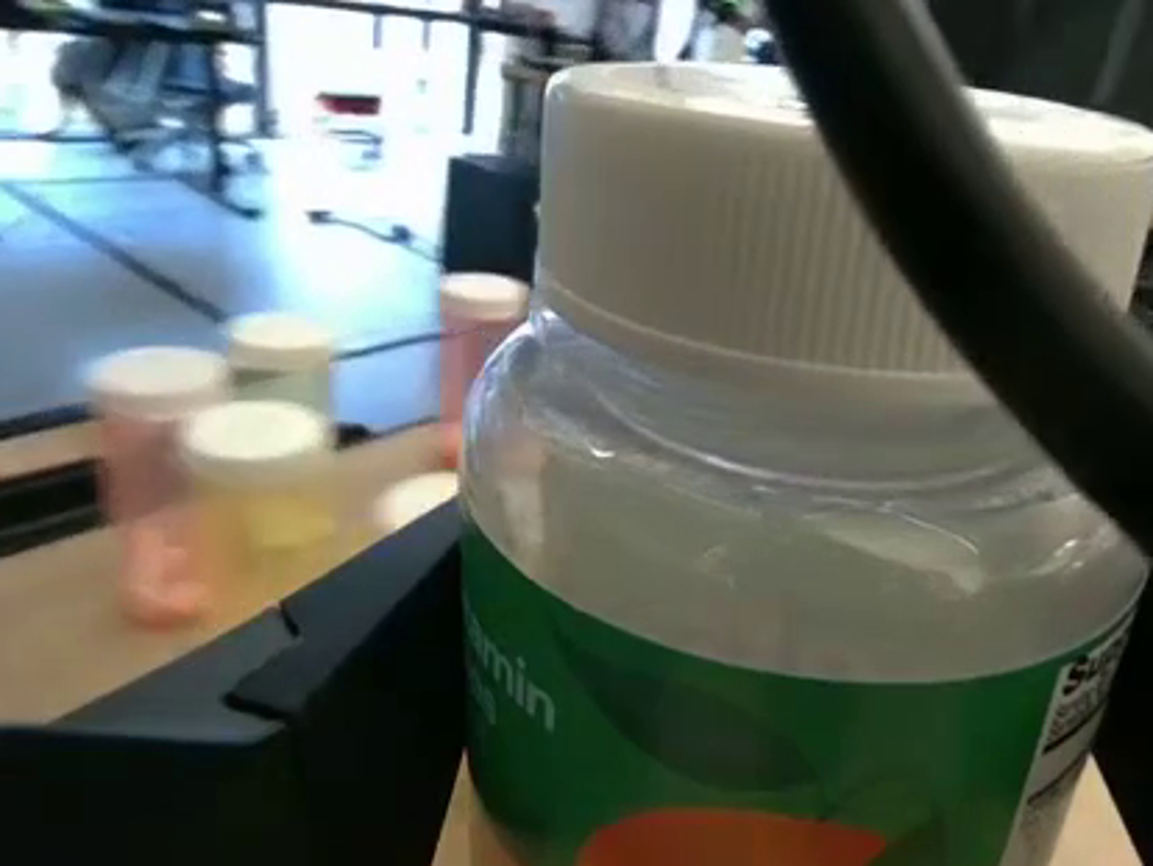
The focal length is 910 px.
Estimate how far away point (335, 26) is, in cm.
453.0
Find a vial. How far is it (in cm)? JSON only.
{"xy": [154, 385], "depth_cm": 19.0}
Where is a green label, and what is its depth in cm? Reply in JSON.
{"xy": [680, 775], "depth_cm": 6.2}
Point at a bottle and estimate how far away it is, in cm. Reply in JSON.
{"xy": [803, 586], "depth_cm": 5.8}
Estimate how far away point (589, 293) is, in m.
0.062
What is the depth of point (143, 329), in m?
2.603
